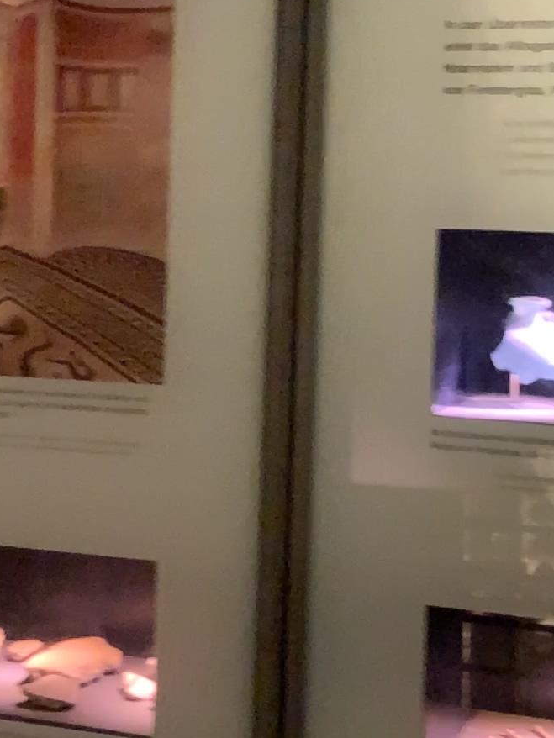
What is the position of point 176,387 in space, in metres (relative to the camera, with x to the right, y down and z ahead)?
(-0.09, 0.01, 1.18)

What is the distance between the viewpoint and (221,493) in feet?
3.85

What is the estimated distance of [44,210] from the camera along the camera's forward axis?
1213 millimetres

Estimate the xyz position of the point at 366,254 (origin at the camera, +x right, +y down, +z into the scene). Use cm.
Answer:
(7, -9, 110)

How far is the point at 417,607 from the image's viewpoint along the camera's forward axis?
1.11 metres

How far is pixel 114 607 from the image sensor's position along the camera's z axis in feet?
4.78

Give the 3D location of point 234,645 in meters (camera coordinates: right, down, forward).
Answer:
(-0.03, 0.23, 1.18)

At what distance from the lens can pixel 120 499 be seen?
1.21 m

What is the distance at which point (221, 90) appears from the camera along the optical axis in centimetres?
114

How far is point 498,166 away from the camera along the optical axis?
3.45 feet

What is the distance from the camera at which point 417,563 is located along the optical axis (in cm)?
110

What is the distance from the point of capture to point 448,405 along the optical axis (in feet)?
3.60
